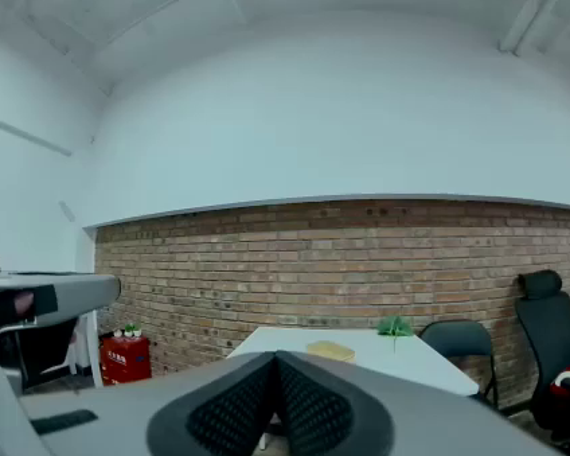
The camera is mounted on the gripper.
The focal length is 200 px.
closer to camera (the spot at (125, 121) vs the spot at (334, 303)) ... spot at (334, 303)
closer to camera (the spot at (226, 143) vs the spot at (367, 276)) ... spot at (367, 276)
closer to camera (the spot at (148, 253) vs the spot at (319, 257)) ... spot at (319, 257)
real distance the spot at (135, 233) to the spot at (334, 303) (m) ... 1.507
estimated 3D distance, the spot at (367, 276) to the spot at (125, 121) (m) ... 2.236
